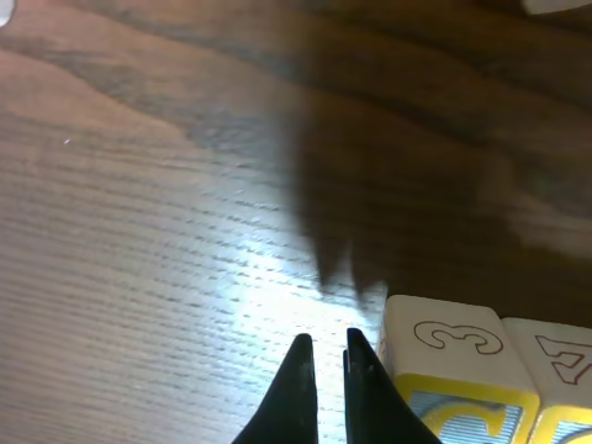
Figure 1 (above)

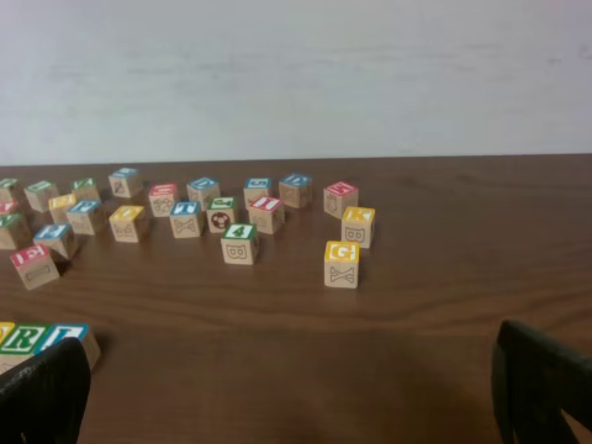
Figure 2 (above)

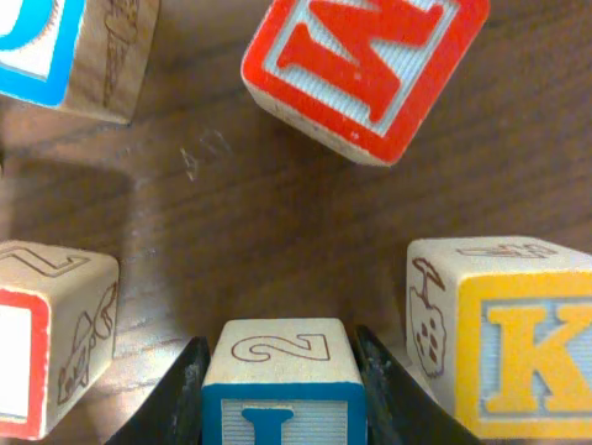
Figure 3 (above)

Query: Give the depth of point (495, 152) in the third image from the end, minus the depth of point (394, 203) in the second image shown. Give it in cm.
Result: -40.0 centimetres
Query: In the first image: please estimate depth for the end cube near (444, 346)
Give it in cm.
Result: About 8.7 centimetres
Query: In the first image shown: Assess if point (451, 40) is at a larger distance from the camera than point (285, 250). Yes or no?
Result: No
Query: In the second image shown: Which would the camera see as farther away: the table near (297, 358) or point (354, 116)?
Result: Point (354, 116)
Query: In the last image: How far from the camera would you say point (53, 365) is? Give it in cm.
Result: About 7.3 centimetres
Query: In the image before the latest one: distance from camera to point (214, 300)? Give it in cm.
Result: About 35.7 centimetres
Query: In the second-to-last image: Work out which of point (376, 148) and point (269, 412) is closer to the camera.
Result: Point (269, 412)
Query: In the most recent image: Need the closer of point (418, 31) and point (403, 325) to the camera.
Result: Point (418, 31)
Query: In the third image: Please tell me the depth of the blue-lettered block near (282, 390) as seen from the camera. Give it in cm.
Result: About 7.0 centimetres
